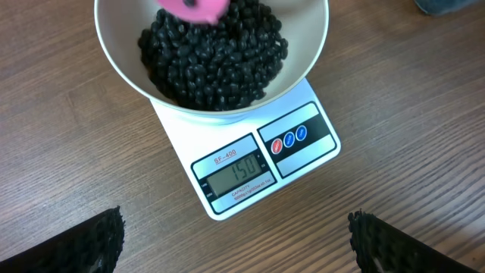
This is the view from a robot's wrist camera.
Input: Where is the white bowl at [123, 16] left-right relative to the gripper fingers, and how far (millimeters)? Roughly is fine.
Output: I'd say 98 mm to the left.
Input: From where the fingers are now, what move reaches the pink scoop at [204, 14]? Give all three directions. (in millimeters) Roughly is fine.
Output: 28 mm to the left, 74 mm up and 128 mm forward in the hand's frame.
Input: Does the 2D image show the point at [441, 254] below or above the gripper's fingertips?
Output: The point at [441, 254] appears below the gripper's fingertips in the 2D image.
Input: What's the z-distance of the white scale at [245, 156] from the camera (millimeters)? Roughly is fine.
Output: Its depth is about 242 mm.
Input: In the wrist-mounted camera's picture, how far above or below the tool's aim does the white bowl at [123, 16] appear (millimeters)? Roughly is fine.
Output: Moving 73 mm up aligns it.
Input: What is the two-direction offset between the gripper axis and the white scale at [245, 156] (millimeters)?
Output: To center the white scale at [245, 156] on the tool axis, the gripper moves 2 mm to the right and 52 mm down.
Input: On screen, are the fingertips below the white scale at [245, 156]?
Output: Yes.
